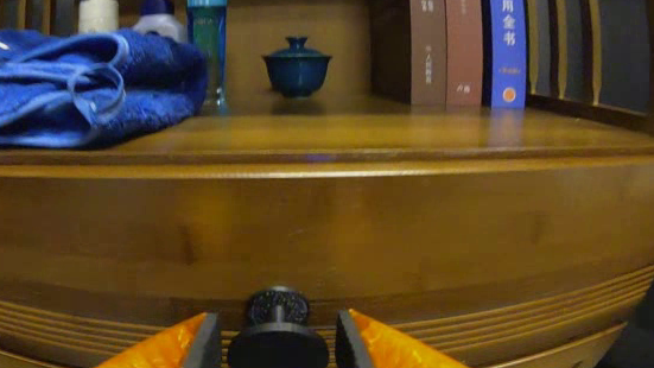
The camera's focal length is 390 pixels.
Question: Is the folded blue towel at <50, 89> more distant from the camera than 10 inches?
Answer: no

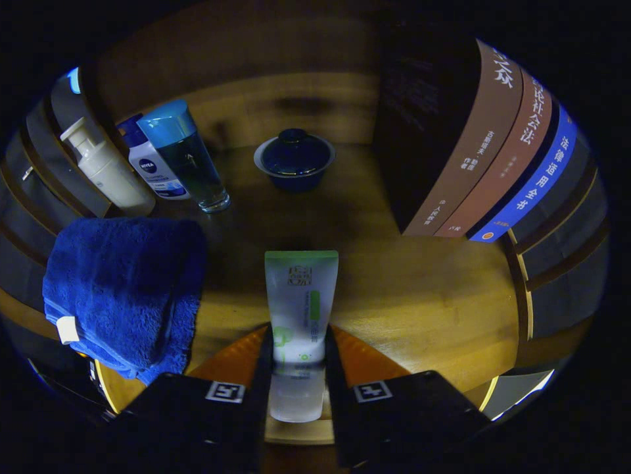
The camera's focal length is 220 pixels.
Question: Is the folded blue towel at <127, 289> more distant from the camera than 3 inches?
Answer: yes

